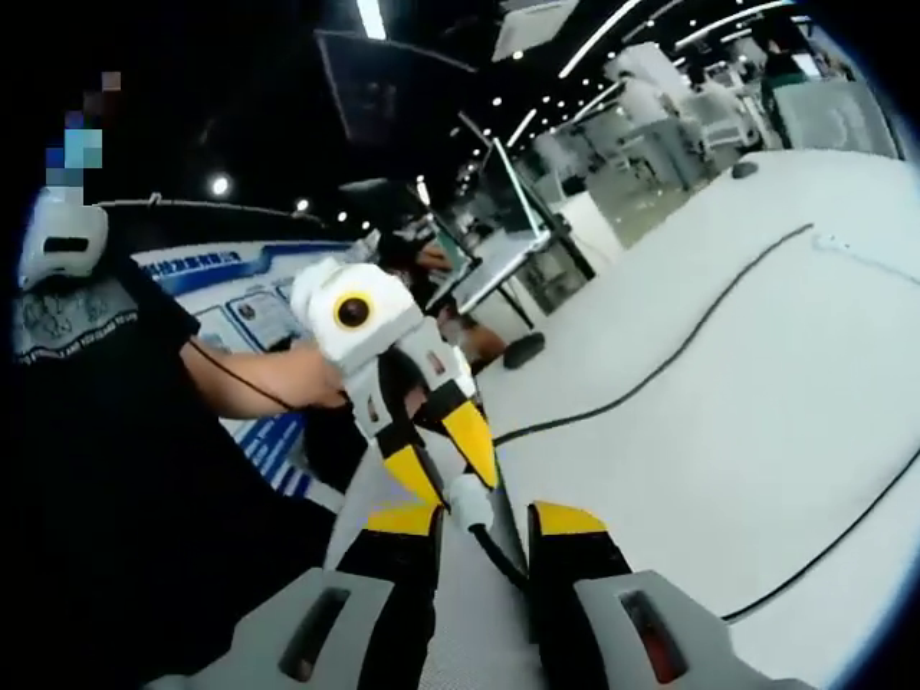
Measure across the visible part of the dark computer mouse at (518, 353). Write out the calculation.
Physical size ≈ 8.6 cm
Edges: (503, 361), (543, 341)
Size in pixels = √((543 - 503)² + (361 - 341)²) = 45 px
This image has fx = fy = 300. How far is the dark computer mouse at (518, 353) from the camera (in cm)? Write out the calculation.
Distance = focal length × physical size / size in pixels = 300 × 8.6 / 45 = 57.3 cm
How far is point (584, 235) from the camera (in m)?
1.814
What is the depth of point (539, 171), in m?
4.453
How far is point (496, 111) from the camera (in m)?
3.592
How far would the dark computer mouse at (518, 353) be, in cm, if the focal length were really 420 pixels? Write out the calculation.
Distance = focal length × physical size / size in pixels = 420 × 8.6 / 45 = 80.3 cm
